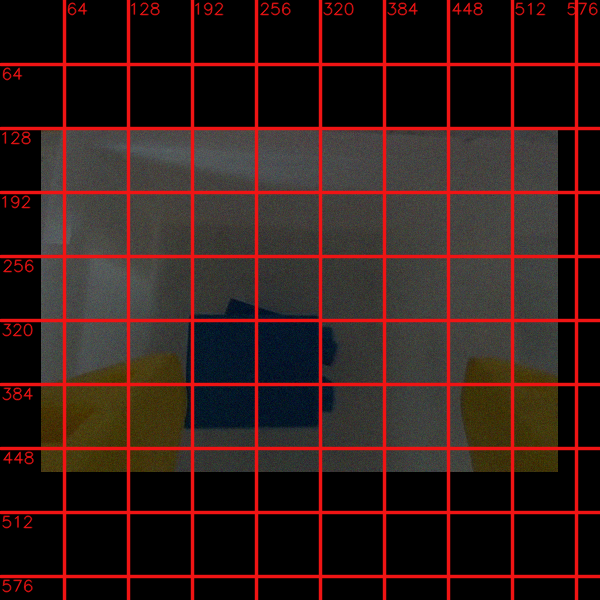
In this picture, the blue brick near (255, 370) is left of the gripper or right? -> In this image, the blue brick near (255, 370) sits on the gripper's left.
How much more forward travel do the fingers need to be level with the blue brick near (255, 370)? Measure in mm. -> Projected onto the approach axis, the distance from the fingertips to the blue brick near (255, 370) comes to 31 mm.
